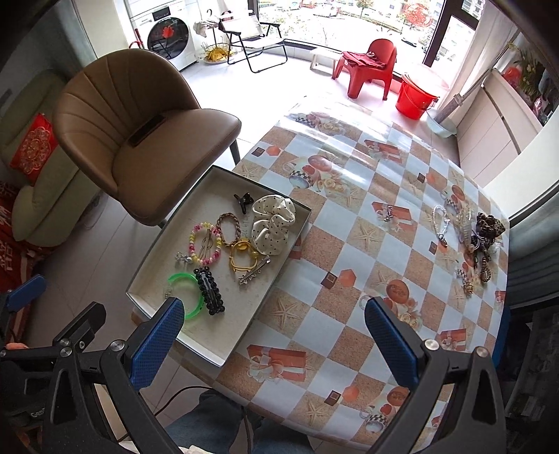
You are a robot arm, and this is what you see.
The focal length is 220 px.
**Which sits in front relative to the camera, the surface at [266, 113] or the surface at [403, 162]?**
surface at [403, 162]

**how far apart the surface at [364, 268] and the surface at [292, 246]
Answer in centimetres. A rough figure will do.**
14

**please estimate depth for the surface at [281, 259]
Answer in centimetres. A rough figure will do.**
36

